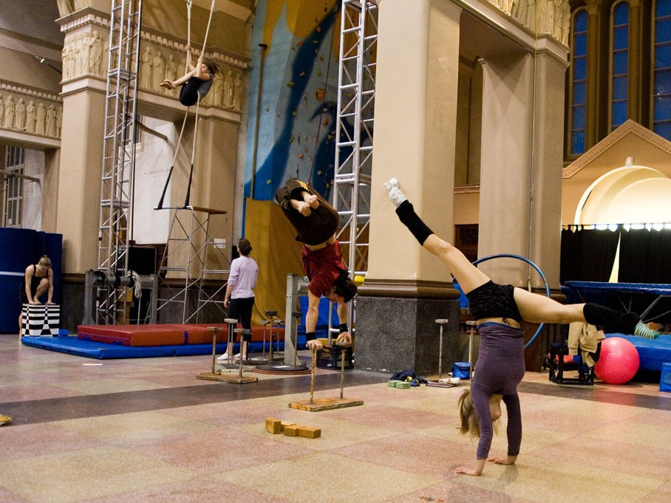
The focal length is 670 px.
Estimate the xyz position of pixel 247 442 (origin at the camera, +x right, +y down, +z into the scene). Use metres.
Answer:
(-0.74, 1.60, 5.67)

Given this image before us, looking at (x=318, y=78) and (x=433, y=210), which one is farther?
(x=318, y=78)

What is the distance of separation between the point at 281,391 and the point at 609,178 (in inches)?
737

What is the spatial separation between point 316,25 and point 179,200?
20.9 ft

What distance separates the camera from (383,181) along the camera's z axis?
1066 centimetres

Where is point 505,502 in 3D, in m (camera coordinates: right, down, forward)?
(1.08, 1.60, 4.27)

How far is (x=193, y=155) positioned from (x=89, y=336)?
264 inches

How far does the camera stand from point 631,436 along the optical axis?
650cm

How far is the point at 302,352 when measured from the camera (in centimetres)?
1485

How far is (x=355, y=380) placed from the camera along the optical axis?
32.4 feet

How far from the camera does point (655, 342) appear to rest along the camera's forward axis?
1146 centimetres

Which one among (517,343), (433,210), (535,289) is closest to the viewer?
(517,343)

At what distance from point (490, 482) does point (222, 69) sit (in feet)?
55.5

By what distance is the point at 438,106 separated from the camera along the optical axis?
1060cm

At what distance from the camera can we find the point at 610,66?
25171mm

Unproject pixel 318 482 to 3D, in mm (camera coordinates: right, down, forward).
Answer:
(-117, 1559, 4540)

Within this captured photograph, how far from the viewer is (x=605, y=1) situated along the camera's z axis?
2527 centimetres

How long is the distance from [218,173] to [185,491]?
52.1 feet

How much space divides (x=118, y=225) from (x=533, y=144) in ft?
33.9

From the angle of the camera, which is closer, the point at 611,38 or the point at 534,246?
the point at 534,246

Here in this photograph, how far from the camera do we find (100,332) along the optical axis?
1347 cm

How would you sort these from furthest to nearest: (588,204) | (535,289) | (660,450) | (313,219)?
(588,204) → (535,289) → (313,219) → (660,450)

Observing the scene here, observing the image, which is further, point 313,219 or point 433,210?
point 433,210
